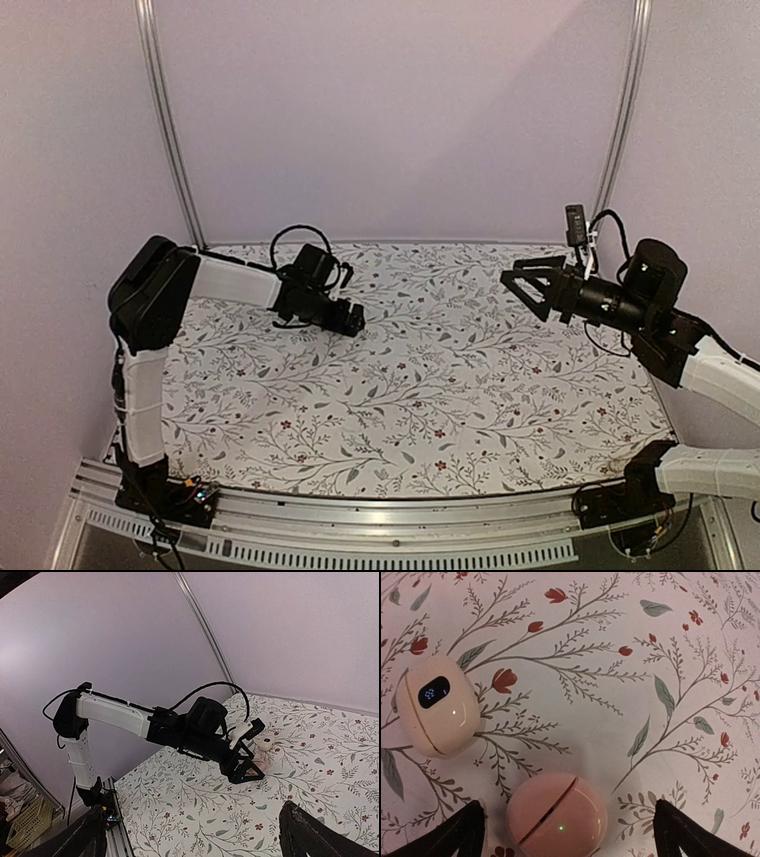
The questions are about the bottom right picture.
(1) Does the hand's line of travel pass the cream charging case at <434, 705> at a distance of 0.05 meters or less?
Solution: Nope.
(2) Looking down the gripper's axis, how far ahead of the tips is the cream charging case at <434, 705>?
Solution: Roughly 1.4 centimeters ahead of the tips.
